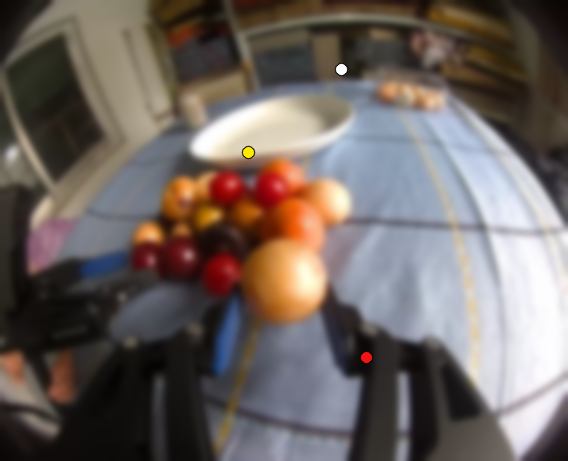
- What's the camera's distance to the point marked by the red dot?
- Around 2.5 inches
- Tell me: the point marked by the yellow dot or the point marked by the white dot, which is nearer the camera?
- The point marked by the yellow dot
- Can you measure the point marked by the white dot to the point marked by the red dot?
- Around 58.0 inches
